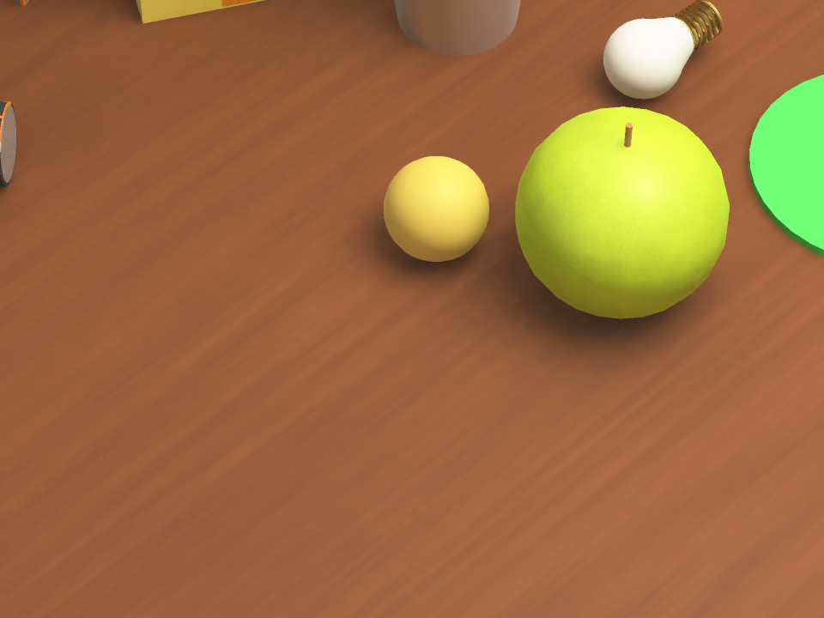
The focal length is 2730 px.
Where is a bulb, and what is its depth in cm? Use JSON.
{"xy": [657, 49], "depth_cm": 106.8}
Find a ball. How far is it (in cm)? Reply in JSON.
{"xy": [436, 209], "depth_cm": 100.6}
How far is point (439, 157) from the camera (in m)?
1.02
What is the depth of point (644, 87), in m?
1.07
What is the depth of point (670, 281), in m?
0.98
